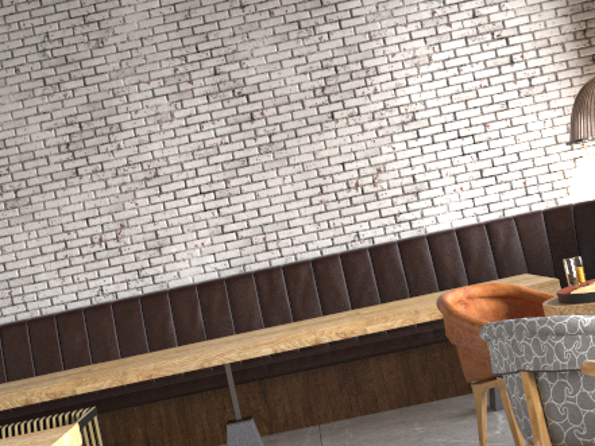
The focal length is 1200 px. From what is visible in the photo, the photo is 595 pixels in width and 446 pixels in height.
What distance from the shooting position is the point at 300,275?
8.92 m

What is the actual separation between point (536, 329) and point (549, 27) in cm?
586

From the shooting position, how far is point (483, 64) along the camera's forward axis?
9.43 m

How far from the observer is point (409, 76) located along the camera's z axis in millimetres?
9421

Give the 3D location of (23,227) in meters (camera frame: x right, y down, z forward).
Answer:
(-2.17, 0.03, 9.39)

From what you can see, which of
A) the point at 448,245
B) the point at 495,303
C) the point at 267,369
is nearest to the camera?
the point at 495,303

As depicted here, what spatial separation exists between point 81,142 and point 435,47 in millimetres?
2874

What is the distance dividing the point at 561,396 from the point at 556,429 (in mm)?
116

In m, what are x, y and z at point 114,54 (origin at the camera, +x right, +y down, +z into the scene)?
(-1.45, -1.33, 9.41)

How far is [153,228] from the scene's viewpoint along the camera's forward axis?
370 inches

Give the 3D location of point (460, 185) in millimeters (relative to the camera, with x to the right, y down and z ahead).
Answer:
(1267, -294, 9411)

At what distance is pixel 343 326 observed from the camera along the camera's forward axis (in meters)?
7.19

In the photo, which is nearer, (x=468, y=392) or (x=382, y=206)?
(x=468, y=392)

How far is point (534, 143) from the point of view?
371 inches

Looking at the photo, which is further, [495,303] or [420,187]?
[420,187]

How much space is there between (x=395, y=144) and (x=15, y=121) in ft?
9.89

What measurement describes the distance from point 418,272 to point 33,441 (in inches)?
183

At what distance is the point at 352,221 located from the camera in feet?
30.9

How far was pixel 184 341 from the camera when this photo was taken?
885 cm

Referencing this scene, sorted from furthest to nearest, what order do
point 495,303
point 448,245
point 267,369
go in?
point 448,245 > point 267,369 > point 495,303

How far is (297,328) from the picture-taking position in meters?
7.62

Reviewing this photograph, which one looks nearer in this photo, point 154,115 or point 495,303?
point 495,303

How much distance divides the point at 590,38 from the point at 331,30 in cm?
200
